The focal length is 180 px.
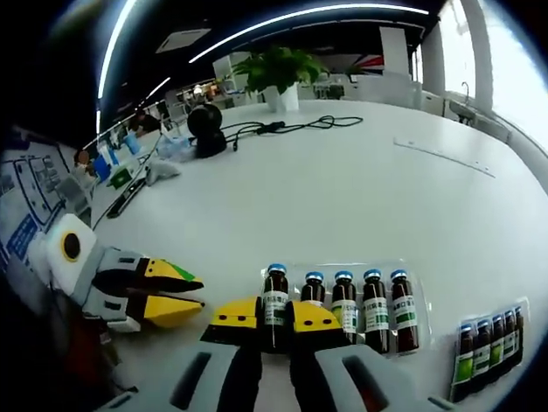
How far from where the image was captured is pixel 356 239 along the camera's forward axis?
178 mm

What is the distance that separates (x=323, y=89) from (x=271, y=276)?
449.3 cm

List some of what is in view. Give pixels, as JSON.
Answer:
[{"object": "clear tray", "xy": [413, 283]}]

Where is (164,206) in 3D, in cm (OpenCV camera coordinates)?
(-21.0, -0.1, 31.2)

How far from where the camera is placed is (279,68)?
568 millimetres

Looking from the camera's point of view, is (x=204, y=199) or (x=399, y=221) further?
(x=204, y=199)

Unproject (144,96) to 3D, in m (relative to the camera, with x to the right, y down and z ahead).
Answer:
(-4.388, -3.691, 4.265)

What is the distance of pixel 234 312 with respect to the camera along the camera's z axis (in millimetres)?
83

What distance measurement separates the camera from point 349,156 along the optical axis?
32.0 cm

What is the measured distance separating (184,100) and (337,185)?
6.691 metres

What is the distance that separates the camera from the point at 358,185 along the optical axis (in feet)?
0.806

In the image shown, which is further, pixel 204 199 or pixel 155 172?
pixel 155 172

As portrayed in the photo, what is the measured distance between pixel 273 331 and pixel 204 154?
0.463 metres

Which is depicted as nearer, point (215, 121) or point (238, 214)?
point (238, 214)

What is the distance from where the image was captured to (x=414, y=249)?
0.481 feet

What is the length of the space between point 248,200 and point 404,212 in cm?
21.3

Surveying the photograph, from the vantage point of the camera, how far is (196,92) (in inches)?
194.21

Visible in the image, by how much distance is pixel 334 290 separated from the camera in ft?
0.418
